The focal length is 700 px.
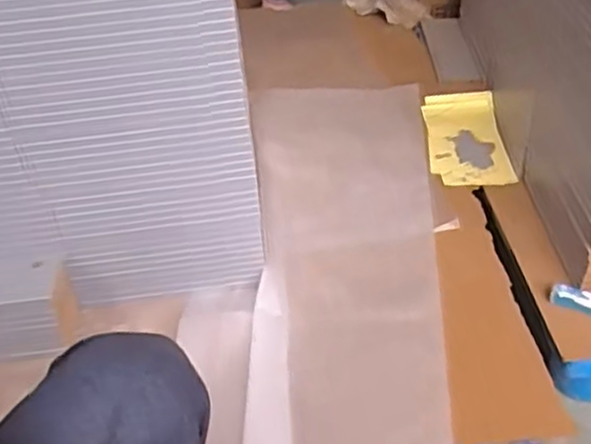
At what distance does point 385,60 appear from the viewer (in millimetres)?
1429

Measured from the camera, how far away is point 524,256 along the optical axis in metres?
1.063

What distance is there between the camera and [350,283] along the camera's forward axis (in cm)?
99.8

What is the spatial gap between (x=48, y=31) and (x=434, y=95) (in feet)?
2.616

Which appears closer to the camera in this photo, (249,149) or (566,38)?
(249,149)

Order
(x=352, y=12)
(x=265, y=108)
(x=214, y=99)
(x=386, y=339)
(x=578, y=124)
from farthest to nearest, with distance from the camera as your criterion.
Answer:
1. (x=352, y=12)
2. (x=265, y=108)
3. (x=578, y=124)
4. (x=386, y=339)
5. (x=214, y=99)

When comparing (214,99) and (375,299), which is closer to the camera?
(214,99)

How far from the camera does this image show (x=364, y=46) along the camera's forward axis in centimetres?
150.6

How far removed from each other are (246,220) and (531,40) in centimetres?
68.4

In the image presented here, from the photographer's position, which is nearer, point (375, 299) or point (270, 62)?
point (375, 299)

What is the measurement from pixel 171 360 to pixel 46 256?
48.2 cm

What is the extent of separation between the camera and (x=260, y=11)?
1687 mm

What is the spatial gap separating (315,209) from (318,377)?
0.306 meters

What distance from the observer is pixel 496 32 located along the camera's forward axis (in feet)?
4.452

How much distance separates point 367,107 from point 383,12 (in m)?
0.369

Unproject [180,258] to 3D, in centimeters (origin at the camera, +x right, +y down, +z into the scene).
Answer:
(-15.6, 4.9, 95.1)

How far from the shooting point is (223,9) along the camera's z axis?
2.481 ft

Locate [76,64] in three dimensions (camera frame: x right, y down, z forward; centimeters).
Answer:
(-23.7, -16.9, 76.2)

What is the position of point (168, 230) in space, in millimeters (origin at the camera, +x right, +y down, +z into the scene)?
(-164, 11, 911)

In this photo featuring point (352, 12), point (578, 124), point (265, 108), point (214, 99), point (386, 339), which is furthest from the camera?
point (352, 12)

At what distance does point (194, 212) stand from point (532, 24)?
762 mm

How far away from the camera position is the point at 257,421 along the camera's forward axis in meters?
0.828

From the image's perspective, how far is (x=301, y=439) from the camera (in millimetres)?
815
